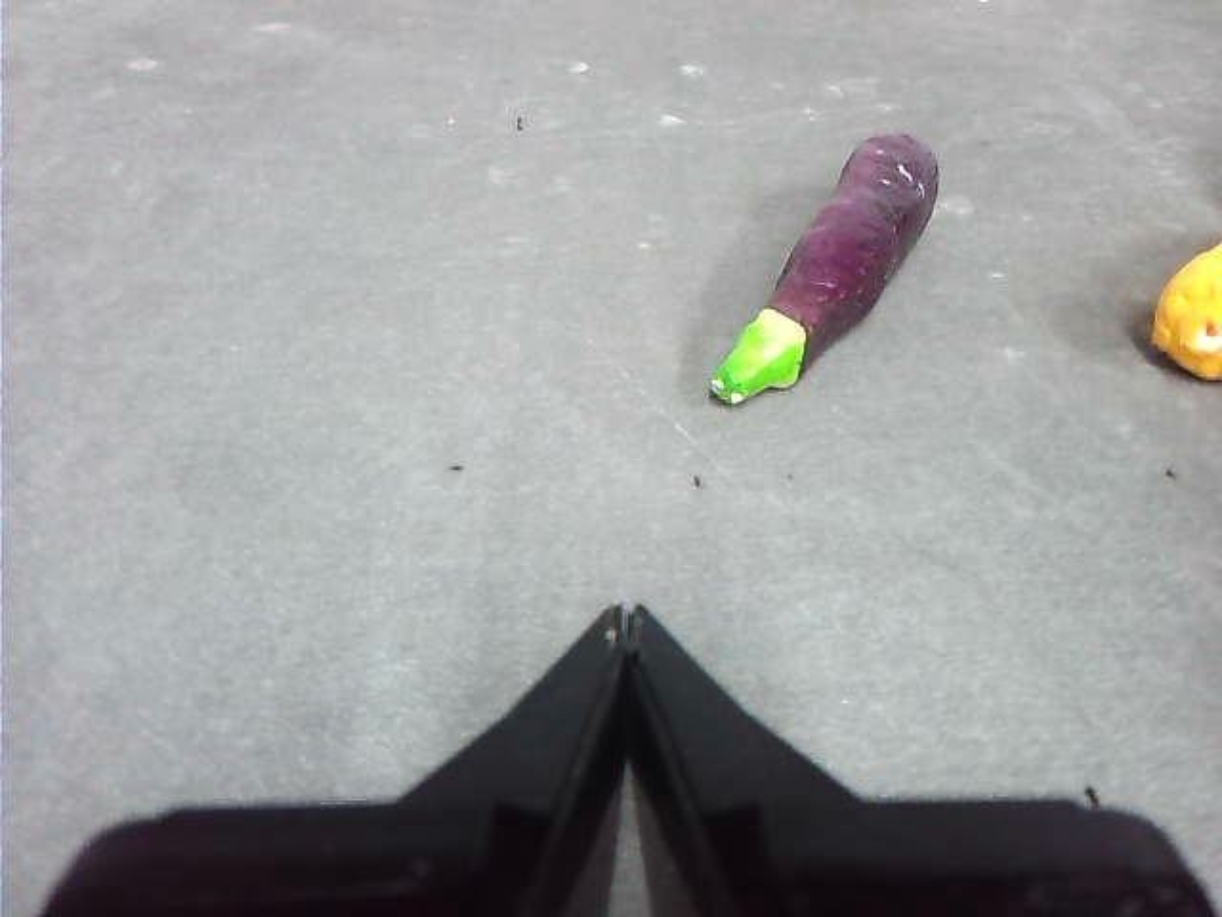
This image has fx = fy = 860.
Which half of the photo should I crop off to remove the eggplant, right or left?
Answer: right
To help someone find the eggplant, should I tell them to look right of the corn cob in the image?
Answer: no
To slide the corn cob toward the centre of the photo, which side of it should you push on, right or left?
Answer: right
